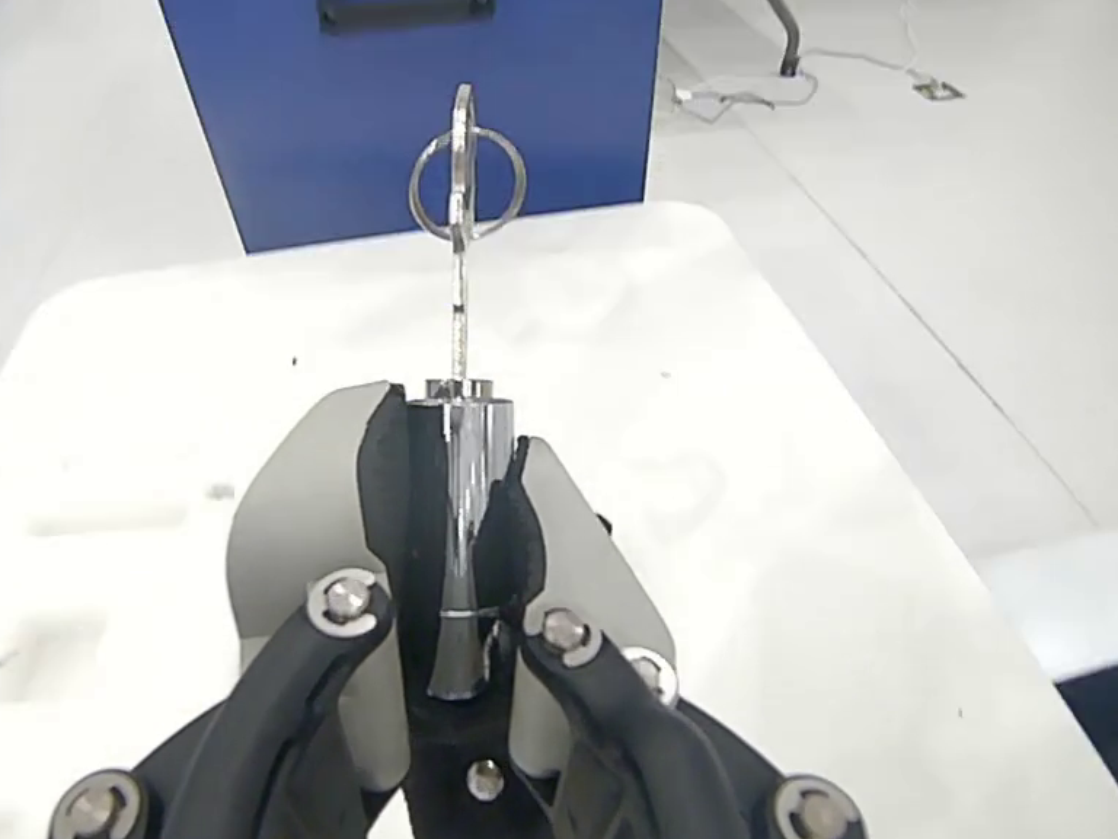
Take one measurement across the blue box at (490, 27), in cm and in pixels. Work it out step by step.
Actual span: about 39.9 cm
Opposite edges: (182, 68), (660, 5)
Apparent span = sqrt((660 - 182)^2 + (68 - 5)^2) = 482 px
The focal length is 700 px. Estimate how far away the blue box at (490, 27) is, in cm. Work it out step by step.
Depth = focal length * actual span / apparent span = 700 * 39.9 / 482 = 57.9 cm
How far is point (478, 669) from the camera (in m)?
0.114
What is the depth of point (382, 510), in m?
0.110
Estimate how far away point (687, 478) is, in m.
0.401
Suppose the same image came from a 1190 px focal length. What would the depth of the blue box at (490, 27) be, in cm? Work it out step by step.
Depth = focal length * actual span / apparent span = 1190 * 39.9 / 482 = 98.5 cm
